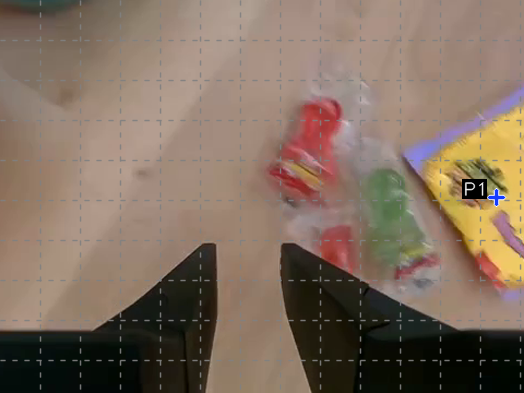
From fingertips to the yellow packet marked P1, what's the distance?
5.1 inches
